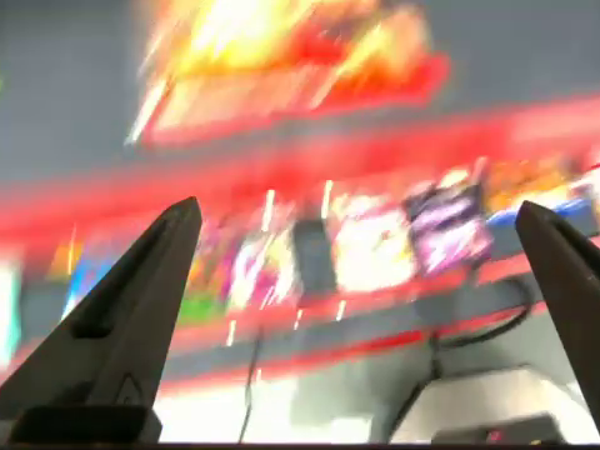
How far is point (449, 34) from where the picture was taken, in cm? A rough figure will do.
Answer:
~27 centimeters
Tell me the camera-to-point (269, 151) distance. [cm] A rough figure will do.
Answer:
~24 centimeters
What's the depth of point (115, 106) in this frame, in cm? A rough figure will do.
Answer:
~26 centimeters
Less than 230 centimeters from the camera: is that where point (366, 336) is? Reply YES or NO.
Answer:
YES
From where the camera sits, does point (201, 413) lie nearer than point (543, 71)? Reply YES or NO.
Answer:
NO
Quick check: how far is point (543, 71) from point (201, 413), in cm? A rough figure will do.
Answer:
~106 centimeters
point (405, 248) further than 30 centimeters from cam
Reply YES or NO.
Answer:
YES
